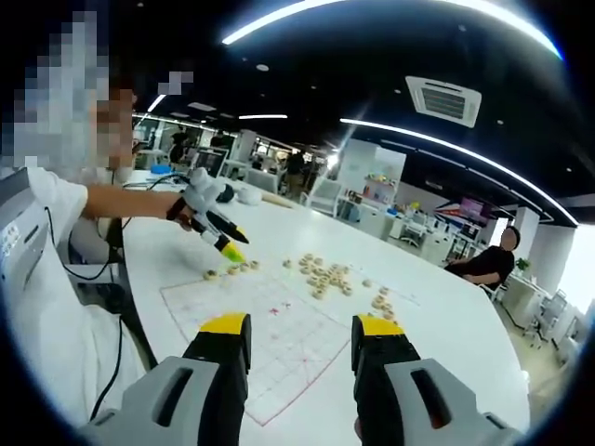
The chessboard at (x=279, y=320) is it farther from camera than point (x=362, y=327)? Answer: Yep.
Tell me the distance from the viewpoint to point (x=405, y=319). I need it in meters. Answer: 0.398 meters.
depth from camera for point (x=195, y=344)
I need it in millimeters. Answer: 68 millimeters.
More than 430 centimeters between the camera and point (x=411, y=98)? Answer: Nope.
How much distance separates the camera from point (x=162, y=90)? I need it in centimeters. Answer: 315.4 centimeters.
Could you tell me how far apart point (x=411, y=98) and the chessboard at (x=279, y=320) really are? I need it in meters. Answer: 3.149 meters.
